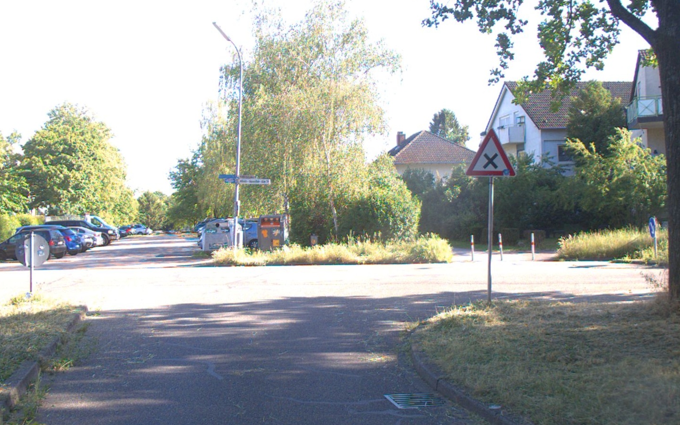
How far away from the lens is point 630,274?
19063 millimetres

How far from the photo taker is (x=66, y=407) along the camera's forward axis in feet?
21.7

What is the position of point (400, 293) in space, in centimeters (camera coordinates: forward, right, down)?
(1626, 127, 163)

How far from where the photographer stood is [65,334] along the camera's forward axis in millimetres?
10211

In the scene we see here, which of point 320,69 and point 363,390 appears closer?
point 363,390

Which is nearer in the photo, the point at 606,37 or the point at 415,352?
the point at 415,352

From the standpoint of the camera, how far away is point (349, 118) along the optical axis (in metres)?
34.6

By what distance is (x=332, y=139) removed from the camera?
35561 mm

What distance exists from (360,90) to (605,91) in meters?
20.5

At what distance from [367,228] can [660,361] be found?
2752 centimetres

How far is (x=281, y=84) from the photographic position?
40487mm

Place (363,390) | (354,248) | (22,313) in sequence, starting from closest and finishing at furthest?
(363,390) → (22,313) → (354,248)

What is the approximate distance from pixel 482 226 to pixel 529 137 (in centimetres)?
1454

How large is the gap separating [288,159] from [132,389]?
2873 centimetres

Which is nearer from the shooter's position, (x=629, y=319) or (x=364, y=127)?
(x=629, y=319)

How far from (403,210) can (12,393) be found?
28449 mm

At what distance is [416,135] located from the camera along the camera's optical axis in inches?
2941

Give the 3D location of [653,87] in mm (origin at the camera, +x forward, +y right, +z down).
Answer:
(40227, 16156, -6163)

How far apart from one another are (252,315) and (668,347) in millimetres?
7057

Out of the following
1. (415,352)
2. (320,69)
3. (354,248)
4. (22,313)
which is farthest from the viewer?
(320,69)

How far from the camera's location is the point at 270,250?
1352 inches

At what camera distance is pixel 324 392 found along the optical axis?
7.27 metres

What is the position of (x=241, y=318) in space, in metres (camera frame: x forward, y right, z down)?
(12.74, -1.64, 1.68)
